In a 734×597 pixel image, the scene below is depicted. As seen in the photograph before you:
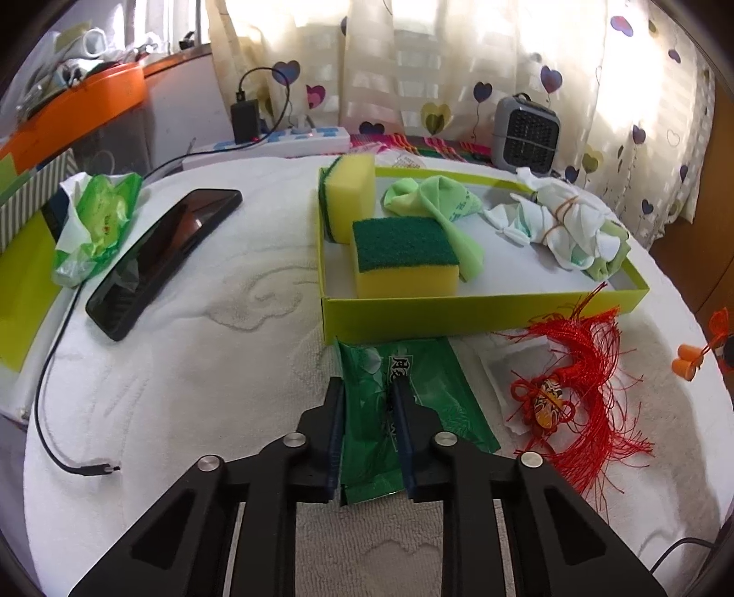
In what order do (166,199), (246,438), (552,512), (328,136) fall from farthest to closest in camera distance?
1. (328,136)
2. (166,199)
3. (246,438)
4. (552,512)

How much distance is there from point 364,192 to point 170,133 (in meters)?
0.479

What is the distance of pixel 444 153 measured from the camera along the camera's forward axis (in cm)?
41.0

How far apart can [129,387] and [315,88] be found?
0.494m

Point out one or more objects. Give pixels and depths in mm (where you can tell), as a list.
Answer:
- cable (95, 470)
- lime box (482, 313): 137 mm
- small grey heater (528, 133): 323 mm
- black phone (160, 256): 169 mm
- crumpled green-white wrapper (96, 220)
- green cloth (440, 206)

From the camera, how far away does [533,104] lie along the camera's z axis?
291 mm

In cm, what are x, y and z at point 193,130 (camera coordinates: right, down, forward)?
(-31.4, -32.9, 36.4)

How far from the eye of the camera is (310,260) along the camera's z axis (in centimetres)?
18.9

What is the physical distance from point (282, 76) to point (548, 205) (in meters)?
0.402

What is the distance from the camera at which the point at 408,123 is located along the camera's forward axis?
16.98 inches

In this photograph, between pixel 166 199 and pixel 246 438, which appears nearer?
pixel 246 438

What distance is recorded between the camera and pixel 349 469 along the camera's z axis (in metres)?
0.099

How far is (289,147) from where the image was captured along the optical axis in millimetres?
339

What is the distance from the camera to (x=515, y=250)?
207mm

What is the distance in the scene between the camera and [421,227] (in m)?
0.165

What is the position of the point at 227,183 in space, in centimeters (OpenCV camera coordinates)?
(-15.1, -13.9, 25.9)

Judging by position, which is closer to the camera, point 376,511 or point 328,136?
point 376,511

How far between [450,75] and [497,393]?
51.2cm
